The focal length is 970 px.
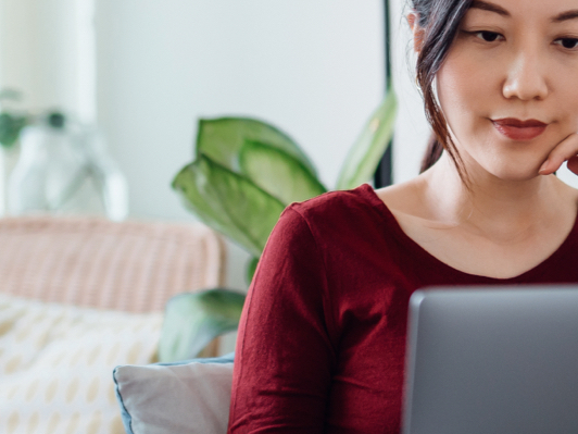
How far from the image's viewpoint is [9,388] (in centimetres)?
177

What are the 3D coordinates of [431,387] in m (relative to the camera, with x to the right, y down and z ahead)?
(0.08, 0.10, 0.56)

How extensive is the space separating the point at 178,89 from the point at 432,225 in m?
1.59

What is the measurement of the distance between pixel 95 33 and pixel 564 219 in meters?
1.90

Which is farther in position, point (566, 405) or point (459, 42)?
point (459, 42)

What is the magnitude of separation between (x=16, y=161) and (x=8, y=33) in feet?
1.10

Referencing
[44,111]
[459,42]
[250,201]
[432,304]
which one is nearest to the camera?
[432,304]

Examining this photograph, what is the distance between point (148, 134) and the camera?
2.67 m

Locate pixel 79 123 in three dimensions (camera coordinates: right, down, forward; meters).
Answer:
(-0.51, -0.23, 2.51)

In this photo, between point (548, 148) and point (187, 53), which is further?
point (187, 53)

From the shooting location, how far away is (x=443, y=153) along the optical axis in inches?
45.8

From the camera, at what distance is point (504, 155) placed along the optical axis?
0.99 meters

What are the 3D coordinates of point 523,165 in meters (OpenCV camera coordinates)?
(0.24, -0.05, 0.99)

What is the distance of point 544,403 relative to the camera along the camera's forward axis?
556 millimetres

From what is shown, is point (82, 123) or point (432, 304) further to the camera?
point (82, 123)

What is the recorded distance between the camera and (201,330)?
149 cm

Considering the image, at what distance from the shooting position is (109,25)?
273 cm

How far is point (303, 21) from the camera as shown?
7.18 feet

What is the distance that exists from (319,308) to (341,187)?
559mm

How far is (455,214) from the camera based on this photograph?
110cm

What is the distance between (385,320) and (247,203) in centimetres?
54

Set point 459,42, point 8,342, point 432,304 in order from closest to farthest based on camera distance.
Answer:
1. point 432,304
2. point 459,42
3. point 8,342

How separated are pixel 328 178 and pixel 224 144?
1.87ft
